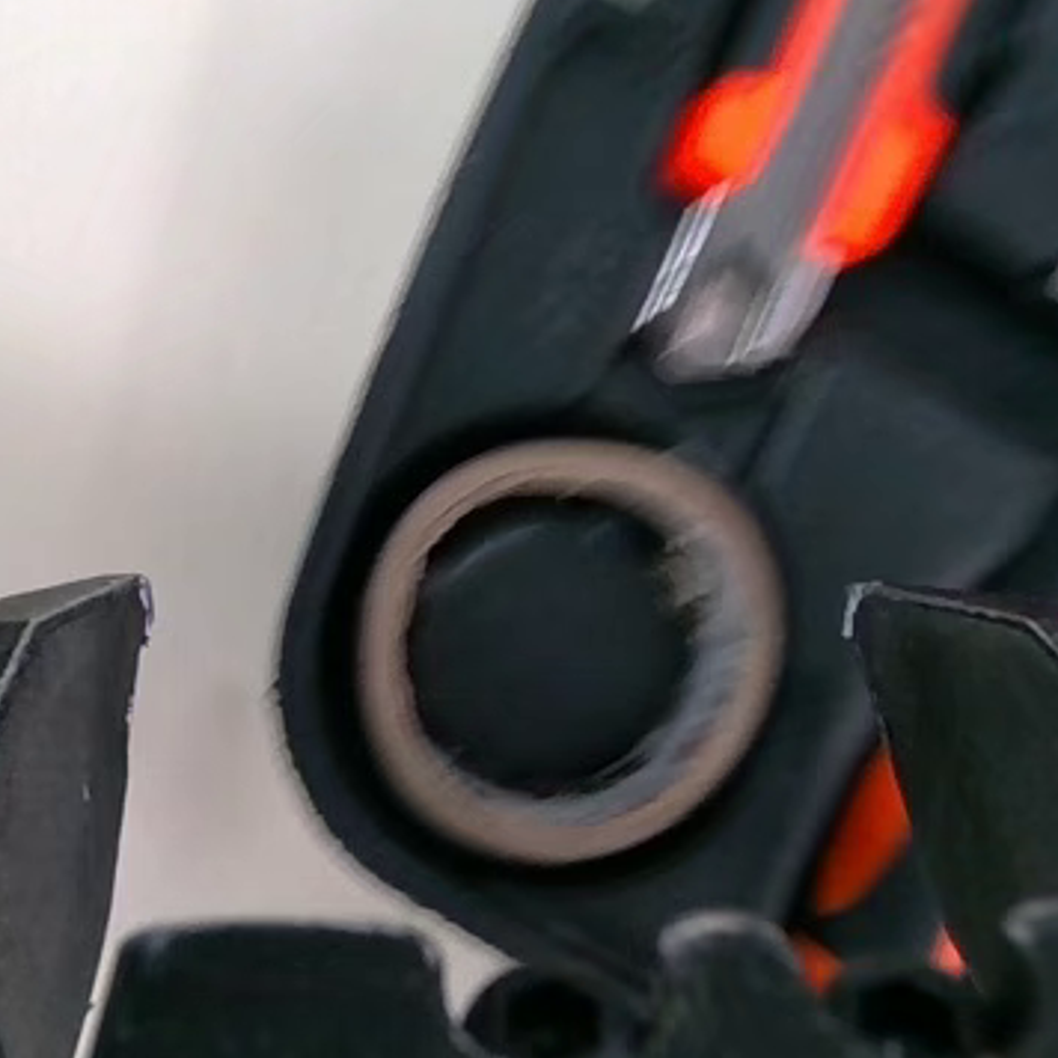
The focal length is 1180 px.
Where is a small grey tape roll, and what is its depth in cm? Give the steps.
Pixel: (569, 649)
Edges: (361, 652), (783, 652)
Span in the image = 783 − 361 = 422 px
Real span ≈ 4.6 cm
Distance from the camera = focal length × real span / span in the image = 1180 × 4.6 / 422 = 12.9 cm
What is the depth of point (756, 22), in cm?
12.4
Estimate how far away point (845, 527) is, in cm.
13.1
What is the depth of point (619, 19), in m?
0.121
